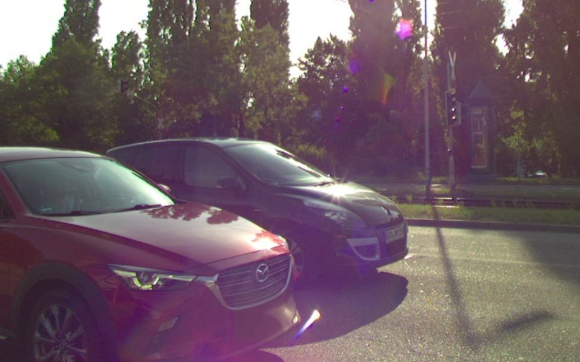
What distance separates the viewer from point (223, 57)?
44384 mm

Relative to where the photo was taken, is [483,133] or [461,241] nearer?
[461,241]

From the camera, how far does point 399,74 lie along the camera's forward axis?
51436 millimetres

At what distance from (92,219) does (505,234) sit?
6.73 metres

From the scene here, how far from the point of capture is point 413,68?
5420 centimetres

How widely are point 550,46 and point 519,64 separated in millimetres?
7053

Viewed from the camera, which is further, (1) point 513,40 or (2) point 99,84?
(2) point 99,84

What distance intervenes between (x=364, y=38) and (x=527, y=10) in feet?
52.8

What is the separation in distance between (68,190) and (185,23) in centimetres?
7280

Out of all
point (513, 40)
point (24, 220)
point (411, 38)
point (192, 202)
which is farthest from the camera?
point (411, 38)

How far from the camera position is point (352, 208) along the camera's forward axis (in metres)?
6.52

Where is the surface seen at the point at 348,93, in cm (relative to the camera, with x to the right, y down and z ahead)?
(573, -836, 6122)

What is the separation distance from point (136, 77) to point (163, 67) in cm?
635

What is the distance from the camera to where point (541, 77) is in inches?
1418

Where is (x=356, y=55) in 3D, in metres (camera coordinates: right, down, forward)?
(5.36, -9.84, 50.13)

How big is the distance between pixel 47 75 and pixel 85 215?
185 ft

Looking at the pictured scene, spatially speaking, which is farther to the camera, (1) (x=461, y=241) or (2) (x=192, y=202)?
(1) (x=461, y=241)

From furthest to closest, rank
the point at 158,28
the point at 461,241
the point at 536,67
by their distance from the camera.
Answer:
the point at 158,28 → the point at 536,67 → the point at 461,241

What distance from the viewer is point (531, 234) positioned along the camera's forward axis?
9.90 m

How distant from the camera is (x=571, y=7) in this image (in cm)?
3448

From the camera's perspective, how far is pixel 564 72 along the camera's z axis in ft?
125

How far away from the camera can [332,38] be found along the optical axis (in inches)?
2422

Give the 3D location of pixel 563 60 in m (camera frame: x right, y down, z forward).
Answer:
(16.25, -6.95, 36.24)
